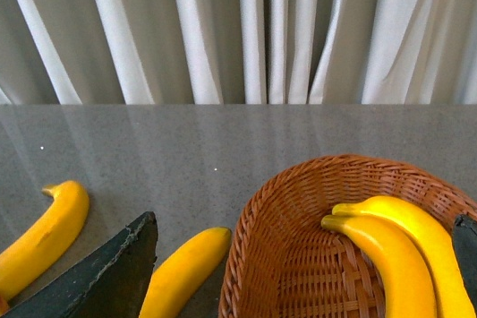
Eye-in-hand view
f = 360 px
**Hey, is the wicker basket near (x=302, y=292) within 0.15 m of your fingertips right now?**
No.

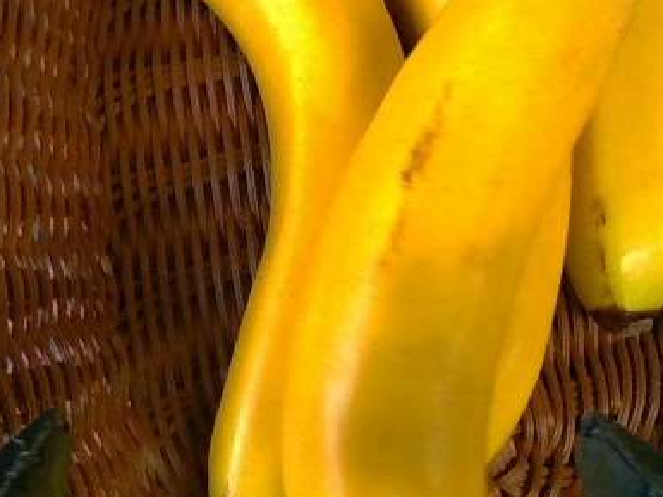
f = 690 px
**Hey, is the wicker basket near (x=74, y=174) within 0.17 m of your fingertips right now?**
Yes.

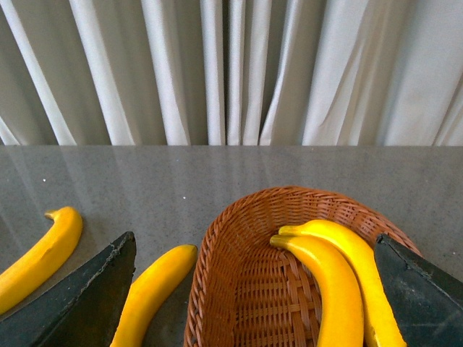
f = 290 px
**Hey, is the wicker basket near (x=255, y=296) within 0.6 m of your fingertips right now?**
Yes.

